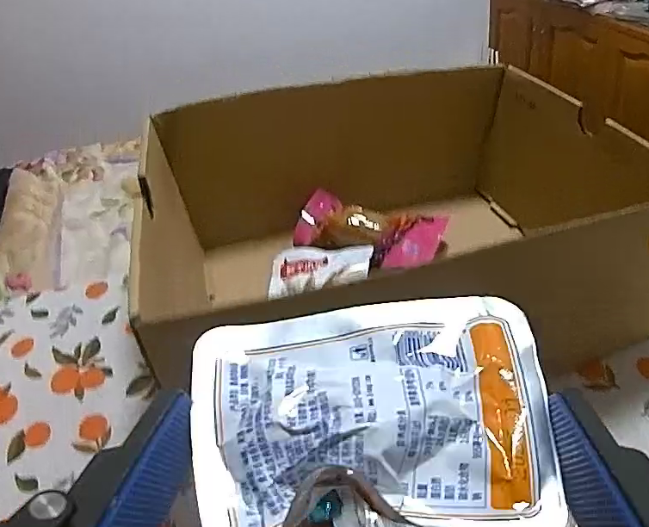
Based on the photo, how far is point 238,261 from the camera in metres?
0.42

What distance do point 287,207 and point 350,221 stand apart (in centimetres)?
6.7

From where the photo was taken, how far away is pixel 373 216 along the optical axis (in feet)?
1.33

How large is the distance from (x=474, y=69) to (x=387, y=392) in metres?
0.38

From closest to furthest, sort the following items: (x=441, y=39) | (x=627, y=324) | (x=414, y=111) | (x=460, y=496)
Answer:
(x=460, y=496), (x=627, y=324), (x=414, y=111), (x=441, y=39)

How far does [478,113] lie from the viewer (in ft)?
1.44

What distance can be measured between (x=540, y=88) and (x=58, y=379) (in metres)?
0.42

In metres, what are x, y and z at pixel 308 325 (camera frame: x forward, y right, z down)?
(0.127, -0.004, 0.015)

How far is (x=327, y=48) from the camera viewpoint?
2076 millimetres

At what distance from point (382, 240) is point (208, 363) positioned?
11.04 inches

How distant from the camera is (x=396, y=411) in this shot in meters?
0.11

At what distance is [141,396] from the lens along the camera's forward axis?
31.6cm

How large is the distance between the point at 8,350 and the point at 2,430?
0.263 feet

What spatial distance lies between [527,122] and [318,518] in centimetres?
33.9

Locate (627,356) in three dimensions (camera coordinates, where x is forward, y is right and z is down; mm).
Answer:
(306, 200, 63)

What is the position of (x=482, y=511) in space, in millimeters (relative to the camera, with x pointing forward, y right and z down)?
(97, 31, 51)

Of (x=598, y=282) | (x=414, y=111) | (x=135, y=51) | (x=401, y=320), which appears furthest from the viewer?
(x=135, y=51)

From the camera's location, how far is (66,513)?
0.07 meters

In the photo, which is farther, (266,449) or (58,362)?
(58,362)

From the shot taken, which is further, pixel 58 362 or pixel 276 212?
pixel 276 212

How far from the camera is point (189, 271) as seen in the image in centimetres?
34.6

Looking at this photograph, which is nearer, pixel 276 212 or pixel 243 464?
pixel 243 464

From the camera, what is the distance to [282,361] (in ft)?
0.40
